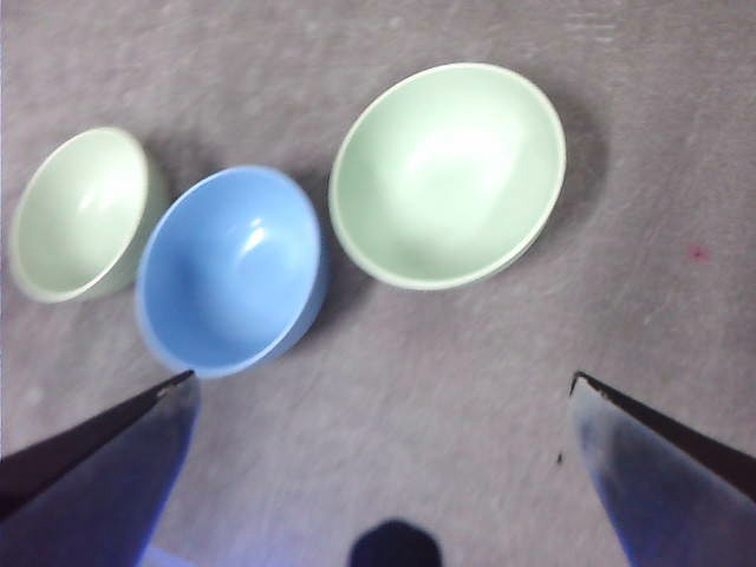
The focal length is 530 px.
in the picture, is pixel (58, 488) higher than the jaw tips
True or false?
false

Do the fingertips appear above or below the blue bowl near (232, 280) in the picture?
below

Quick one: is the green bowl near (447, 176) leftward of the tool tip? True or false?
false

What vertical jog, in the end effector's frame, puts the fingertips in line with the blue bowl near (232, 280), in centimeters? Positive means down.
7.5

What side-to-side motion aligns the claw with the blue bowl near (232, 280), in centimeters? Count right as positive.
-11.9

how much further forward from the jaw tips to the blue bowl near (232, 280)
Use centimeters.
26.7

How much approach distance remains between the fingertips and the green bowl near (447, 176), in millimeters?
242

